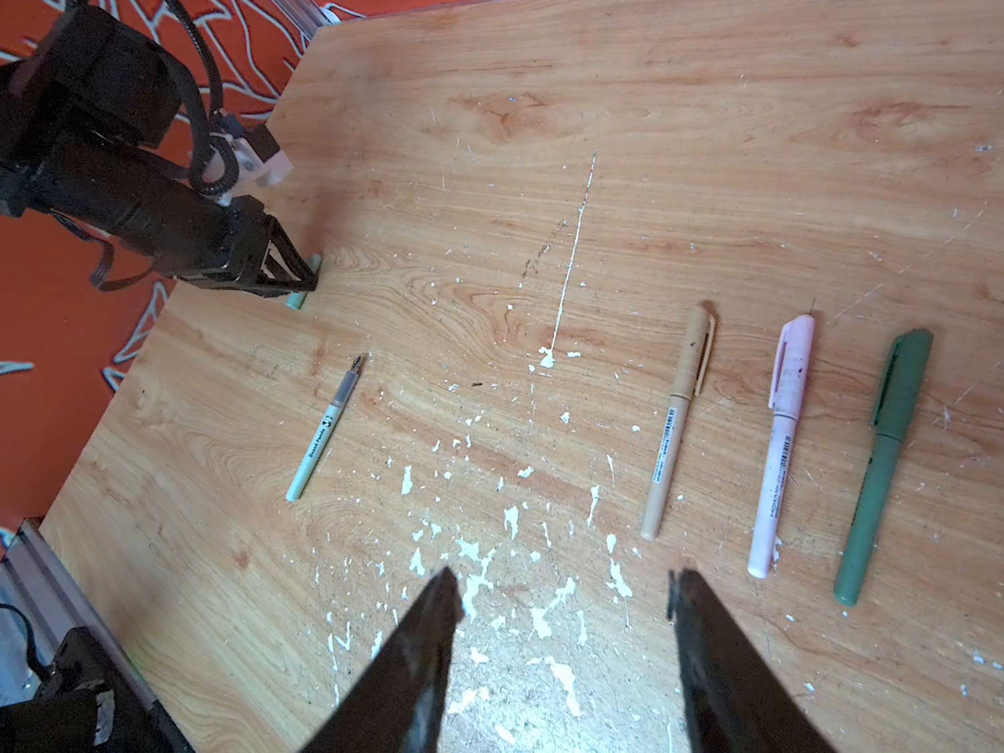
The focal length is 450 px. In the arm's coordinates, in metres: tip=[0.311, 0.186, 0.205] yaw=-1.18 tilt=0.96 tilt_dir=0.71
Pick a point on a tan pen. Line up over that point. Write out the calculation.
Tan pen: pixel (698, 342)
Where the gripper would land: (696, 568)
Gap right in the image ≈ 0.017 m
Gap up in the image ≈ 0.122 m
Image right, in the arm's axes = (cos(yaw), sin(yaw)) = (cos(-1.18), sin(-1.18)) = (0.381, -0.925)
Image up, in the arm's axes = (-sin(yaw), cos(yaw)) = (0.925, 0.381)
Move = gap right × image right + gap up × image up = 0.017 × (0.381, -0.925) + 0.122 × (0.925, 0.381) = (0.119, 0.031) m
Goal = tip + move = (0.311, 0.186) + (0.119, 0.031) = (0.430, 0.217) m
Distance to move = √(0.119² + 0.031²) = 0.123 m
Already lined up (within 0.02 m)? 0.123 ≥ 0.02, so no
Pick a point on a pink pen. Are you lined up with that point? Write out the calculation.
Pink pen: pixel (796, 334)
Where the gripper would land: (696, 568)
Gap right in the image ≈ 0.074 m
Gap up in the image ≈ 0.116 m
Image right, in the arm's axes = (cos(yaw), sin(yaw)) = (cos(-1.18), sin(-1.18)) = (0.381, -0.925)
Image up, in the arm's axes = (-sin(yaw), cos(yaw)) = (0.925, 0.381)
Move = gap right × image right + gap up × image up = 0.074 × (0.381, -0.925) + 0.116 × (0.925, 0.381) = (0.135, -0.024) m
Goal = tip + move = (0.311, 0.186) + (0.135, -0.024) = (0.446, 0.162) m
Distance to move = √(0.135² + (-0.024)²) = 0.137 m
Lined up (within 0.02 m)? 0.137 ≥ 0.02, so no
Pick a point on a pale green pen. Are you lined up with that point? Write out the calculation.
Pale green pen: pixel (353, 373)
Where the gripper would land: (696, 568)
Gap right in the image ≈ -0.279 m
Gap up in the image ≈ 0.145 m
Image right, in the arm's axes = (cos(yaw), sin(yaw)) = (cos(-1.18), sin(-1.18)) = (0.381, -0.925)
Image up, in the arm's axes = (-sin(yaw), cos(yaw)) = (0.925, 0.381)
Move = gap right × image right + gap up × image up = -0.279 × (0.381, -0.925) + 0.145 × (0.925, 0.381) = (0.028, 0.313) m
Goal = tip + move = (0.311, 0.186) + (0.028, 0.313) = (0.339, 0.499) m
Distance to move = √(0.028² + 0.313²) = 0.314 m
Lined up (within 0.02 m)? 0.314 ≥ 0.02, so no
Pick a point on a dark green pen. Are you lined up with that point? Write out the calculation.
Dark green pen: pixel (908, 357)
Where the gripper would land: (696, 568)
Gap right in the image ≈ 0.124 m
Gap up in the image ≈ 0.095 m
Image right, in the arm's axes = (cos(yaw), sin(yaw)) = (cos(-1.18), sin(-1.18)) = (0.381, -0.925)
Image up, in the arm's axes = (-sin(yaw), cos(yaw)) = (0.925, 0.381)
Move = gap right × image right + gap up × image up = 0.124 × (0.381, -0.925) + 0.095 × (0.925, 0.381) = (0.135, -0.079) m
Goal = tip + move = (0.311, 0.186) + (0.135, -0.079) = (0.446, 0.107) m
Distance to move = √(0.135² + (-0.079)²) = 0.156 m
Lined up (within 0.02 m)? 0.156 ≥ 0.02, so no
